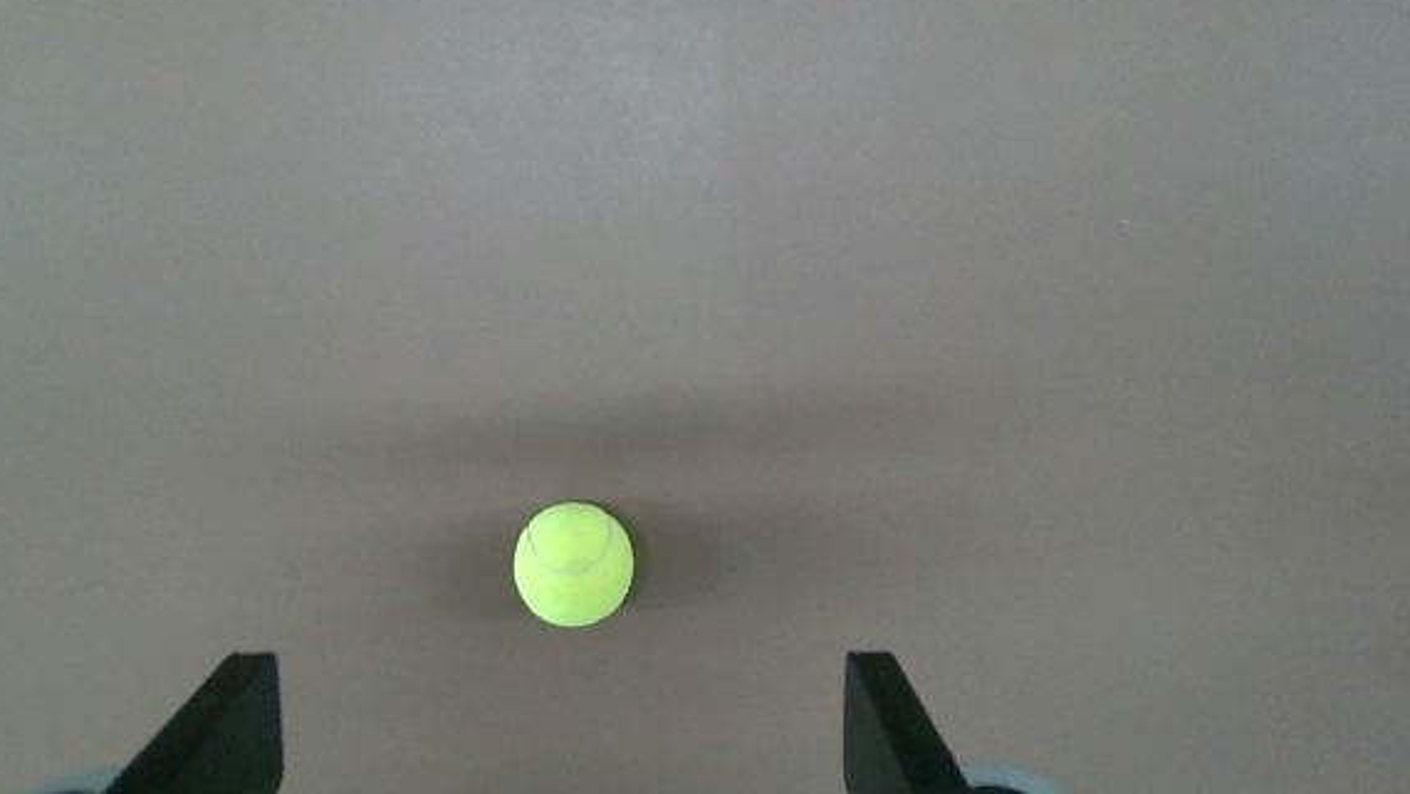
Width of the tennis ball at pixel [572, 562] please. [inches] 2.5 inches
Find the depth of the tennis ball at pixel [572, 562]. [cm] 49.5 centimetres
